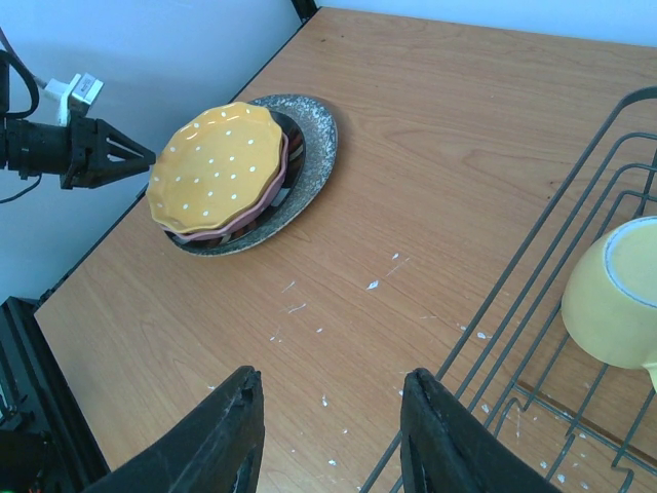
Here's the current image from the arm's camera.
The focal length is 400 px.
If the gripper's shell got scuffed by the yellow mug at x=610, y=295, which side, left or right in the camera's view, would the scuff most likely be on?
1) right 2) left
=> 1)
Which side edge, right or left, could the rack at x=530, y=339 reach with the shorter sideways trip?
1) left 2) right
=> 2)
